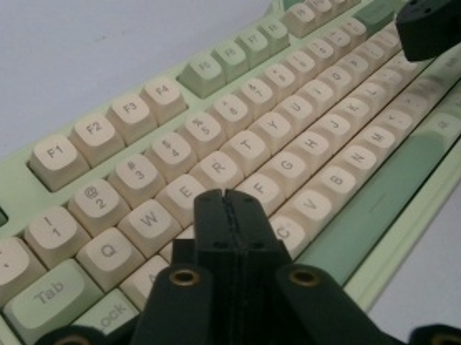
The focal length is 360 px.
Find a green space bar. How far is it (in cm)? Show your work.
Location: (335, 252)
Edge pixels: (358, 191), (392, 222)
Size in the image = sqrt((392 - 358)^2 + (222 - 191)^2) = 46 px
Actual size ≈ 1.8 cm
Depth = focal length * actual size / size in the image = 360 * 1.8 / 46 = 14.1 cm
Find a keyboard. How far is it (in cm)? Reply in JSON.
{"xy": [296, 116], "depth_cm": 17.3}
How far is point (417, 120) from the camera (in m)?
0.182
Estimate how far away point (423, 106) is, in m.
0.185
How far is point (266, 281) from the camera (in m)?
0.073
